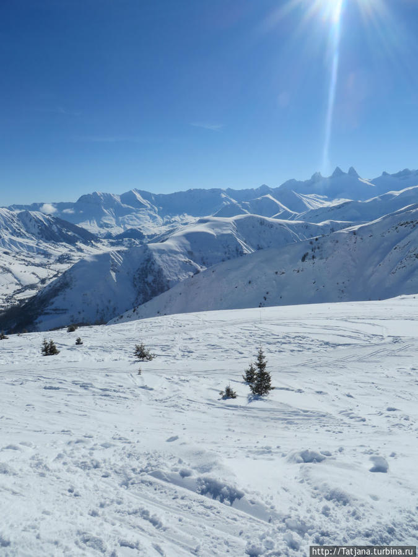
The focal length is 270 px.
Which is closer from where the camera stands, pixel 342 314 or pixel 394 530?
pixel 394 530

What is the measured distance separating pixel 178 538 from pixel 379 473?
3.43 meters

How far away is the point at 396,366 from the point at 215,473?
919 cm

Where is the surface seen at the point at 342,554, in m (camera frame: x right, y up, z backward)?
(1.61, -3.33, -3.25)

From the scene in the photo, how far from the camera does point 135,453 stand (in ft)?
17.8

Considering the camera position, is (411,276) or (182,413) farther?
(411,276)

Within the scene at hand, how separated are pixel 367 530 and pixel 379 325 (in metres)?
14.0

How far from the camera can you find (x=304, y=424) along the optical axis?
693cm

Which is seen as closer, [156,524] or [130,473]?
[156,524]

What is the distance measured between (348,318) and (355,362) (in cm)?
681

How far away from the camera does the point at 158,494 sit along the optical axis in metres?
4.32

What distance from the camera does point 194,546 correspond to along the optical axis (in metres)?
3.41

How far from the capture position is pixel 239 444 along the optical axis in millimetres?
5930

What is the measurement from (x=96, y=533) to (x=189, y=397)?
536 centimetres

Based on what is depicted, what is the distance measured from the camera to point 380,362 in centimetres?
1087

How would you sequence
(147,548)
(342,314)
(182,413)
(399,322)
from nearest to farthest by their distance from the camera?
(147,548) → (182,413) → (399,322) → (342,314)

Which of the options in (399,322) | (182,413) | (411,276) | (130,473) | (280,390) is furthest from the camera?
(411,276)

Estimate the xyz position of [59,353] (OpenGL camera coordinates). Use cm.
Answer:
(-766, -384, -1377)

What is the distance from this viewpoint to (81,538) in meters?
3.40

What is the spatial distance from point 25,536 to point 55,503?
2.14 feet

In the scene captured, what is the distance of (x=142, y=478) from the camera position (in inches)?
184

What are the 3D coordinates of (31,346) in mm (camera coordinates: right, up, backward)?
(-10264, -3952, -15570)

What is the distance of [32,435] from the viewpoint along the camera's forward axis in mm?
6297
